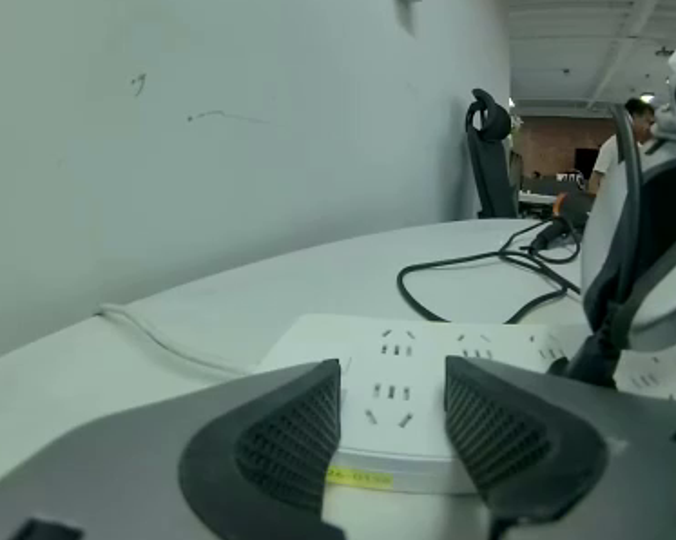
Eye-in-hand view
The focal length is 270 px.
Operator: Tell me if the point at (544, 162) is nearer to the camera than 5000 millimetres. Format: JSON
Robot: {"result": true}
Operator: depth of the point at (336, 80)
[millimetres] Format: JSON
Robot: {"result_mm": 405}
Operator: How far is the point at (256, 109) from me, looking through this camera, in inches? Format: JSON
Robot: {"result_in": 12.7}
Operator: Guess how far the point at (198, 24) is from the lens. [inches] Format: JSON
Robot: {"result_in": 9.1}
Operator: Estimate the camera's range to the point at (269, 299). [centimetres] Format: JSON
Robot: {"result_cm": 26.3}
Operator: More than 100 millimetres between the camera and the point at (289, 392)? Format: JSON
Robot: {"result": false}
